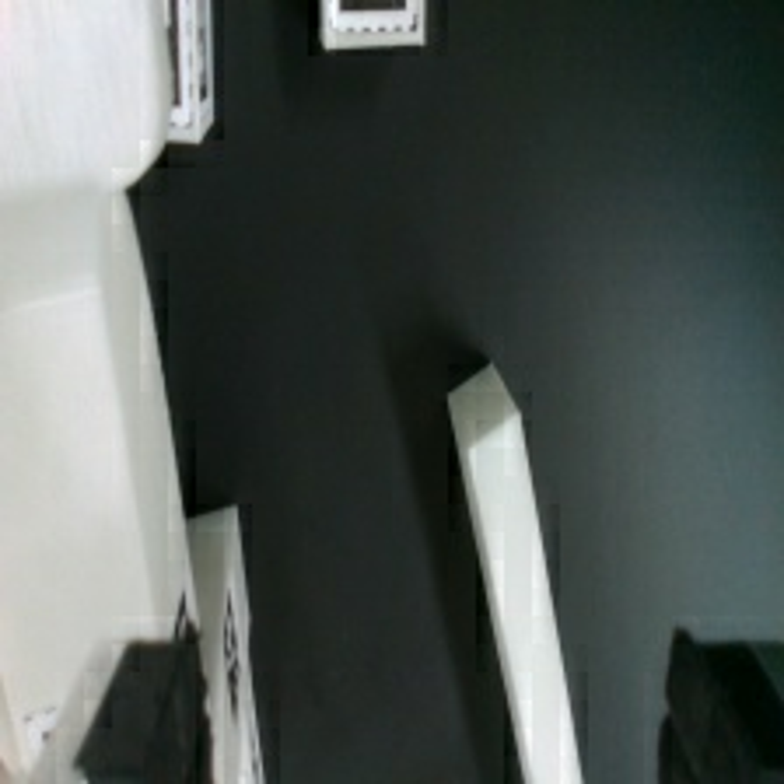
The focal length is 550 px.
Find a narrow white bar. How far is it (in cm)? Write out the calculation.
Pixel: (509, 579)
Endpoints: (483, 584), (548, 571)
Apparent size = sqrt((548 - 483)**2 + (584 - 571)**2) = 66 px
Physical size ~ 2.5 cm
Depth = focal length * physical size / apparent size = 550 * 2.5 / 66 = 20.8 cm
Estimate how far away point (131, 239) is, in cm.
12.1
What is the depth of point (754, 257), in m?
0.24
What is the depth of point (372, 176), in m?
0.20
